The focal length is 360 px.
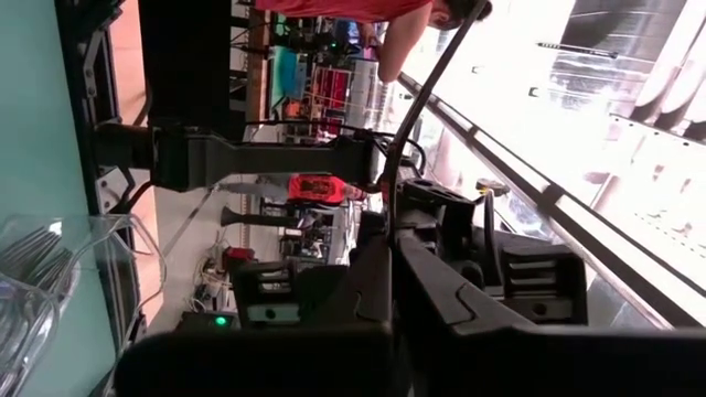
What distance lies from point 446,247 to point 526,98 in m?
3.60

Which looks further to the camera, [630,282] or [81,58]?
[630,282]

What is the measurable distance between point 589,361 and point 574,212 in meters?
2.87

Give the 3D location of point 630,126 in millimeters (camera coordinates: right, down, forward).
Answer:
(1928, -515, 2466)

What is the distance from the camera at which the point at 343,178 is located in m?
0.56

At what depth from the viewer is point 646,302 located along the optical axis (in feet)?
6.08

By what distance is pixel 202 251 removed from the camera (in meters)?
3.51

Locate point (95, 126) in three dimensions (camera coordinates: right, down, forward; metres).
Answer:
(-0.320, -0.092, 0.439)

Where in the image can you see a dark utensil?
(425, 99)

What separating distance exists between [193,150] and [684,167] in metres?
2.77

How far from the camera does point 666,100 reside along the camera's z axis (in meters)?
2.32

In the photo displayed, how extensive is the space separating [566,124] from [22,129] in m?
3.42

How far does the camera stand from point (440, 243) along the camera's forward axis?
0.29 meters

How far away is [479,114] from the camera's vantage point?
3.98m

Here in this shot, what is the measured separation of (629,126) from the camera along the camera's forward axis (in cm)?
247.7

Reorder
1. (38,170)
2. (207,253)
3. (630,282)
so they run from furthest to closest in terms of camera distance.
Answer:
(207,253) > (630,282) > (38,170)

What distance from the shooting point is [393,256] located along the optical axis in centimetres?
9.0

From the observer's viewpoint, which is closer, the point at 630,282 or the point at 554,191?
the point at 630,282
